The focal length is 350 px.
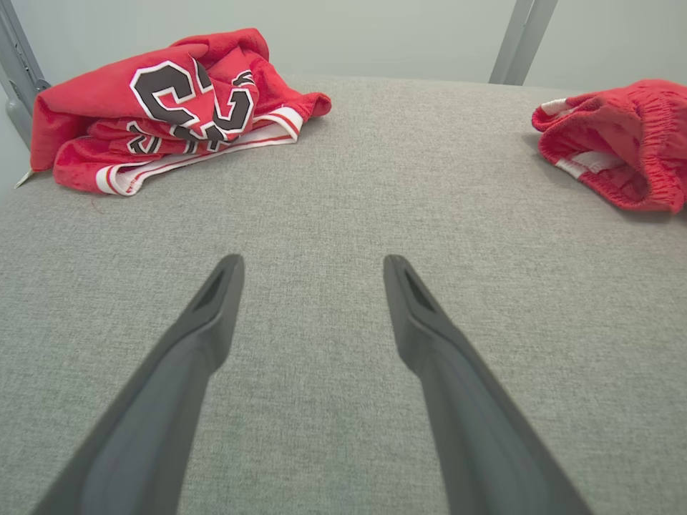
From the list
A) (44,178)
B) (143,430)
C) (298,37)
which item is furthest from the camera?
(298,37)

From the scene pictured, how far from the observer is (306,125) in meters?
0.318

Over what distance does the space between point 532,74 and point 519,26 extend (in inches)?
4.15

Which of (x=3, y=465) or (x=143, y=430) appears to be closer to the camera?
(x=143, y=430)

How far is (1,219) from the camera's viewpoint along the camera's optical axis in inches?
9.06

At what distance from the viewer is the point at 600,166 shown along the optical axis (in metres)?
0.283

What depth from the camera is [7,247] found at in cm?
20.8

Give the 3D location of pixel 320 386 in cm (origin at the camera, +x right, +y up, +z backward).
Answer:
(-1.1, -6.3, -17.3)

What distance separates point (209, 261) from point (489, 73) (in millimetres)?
754

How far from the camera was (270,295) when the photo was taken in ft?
0.649

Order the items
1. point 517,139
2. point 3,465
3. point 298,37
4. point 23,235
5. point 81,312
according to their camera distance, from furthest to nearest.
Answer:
point 298,37
point 517,139
point 23,235
point 81,312
point 3,465

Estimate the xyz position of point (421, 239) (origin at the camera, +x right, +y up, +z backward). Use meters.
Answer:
(0.050, 0.011, -0.232)

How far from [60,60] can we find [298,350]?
2.928ft

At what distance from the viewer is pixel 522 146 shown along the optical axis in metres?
0.317

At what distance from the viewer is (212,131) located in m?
0.244

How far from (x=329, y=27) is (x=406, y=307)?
731mm

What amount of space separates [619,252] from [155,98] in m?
0.328

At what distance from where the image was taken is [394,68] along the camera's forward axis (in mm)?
717

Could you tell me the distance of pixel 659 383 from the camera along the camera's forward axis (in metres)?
0.191

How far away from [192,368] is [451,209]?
21.9 centimetres

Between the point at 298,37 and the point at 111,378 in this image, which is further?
the point at 298,37

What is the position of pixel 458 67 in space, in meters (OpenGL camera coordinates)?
(0.233, 0.387, -0.723)

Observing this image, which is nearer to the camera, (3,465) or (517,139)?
(3,465)
